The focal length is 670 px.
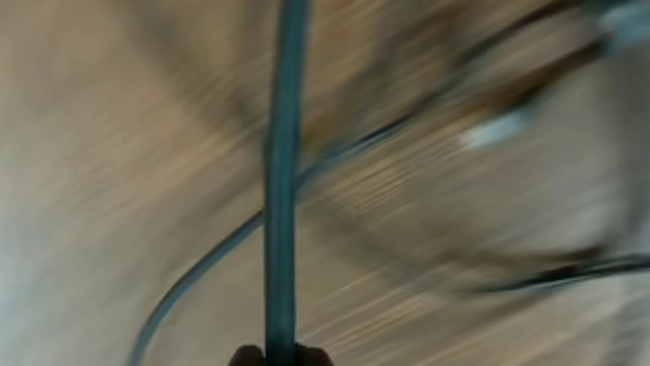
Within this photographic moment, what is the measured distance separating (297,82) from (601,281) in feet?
0.426

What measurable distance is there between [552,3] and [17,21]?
0.178 meters

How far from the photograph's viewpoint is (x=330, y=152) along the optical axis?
0.745 ft

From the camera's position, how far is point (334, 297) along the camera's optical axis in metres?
0.238

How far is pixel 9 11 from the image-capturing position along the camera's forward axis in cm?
20.8

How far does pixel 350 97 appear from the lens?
0.224m

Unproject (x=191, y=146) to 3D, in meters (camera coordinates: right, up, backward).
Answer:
(-0.046, 0.013, -0.223)

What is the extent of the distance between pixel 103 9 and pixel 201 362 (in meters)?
0.128

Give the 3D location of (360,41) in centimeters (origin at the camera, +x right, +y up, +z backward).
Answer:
(1.2, 4.7, -22.0)

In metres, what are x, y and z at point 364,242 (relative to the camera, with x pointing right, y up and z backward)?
(0.013, -0.020, -0.235)

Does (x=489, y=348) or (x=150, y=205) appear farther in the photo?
(x=489, y=348)

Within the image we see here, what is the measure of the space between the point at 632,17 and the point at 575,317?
0.107 meters

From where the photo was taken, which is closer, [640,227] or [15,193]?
[15,193]

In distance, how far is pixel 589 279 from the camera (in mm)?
245

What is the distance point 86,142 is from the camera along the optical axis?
219mm

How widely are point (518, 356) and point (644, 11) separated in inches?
5.06

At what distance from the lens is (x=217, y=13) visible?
214mm

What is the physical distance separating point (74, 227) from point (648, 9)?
209 millimetres

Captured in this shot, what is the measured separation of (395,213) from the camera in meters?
0.234

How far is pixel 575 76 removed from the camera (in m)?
0.229
